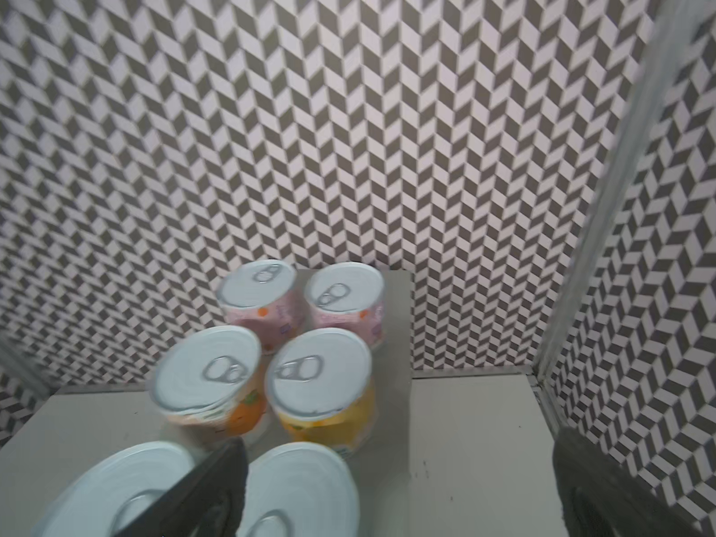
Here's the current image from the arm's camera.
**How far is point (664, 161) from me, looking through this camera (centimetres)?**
Roughly 35.6 centimetres from the viewpoint.

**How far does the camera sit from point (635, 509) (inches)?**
I'd estimate 2.0 inches.

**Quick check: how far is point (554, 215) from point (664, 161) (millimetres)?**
Roughly 144 millimetres.

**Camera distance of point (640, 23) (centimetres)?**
Roughly 34.2 centimetres.

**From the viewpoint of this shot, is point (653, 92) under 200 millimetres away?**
no

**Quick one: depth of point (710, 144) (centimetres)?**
Estimated at 30.0 centimetres.

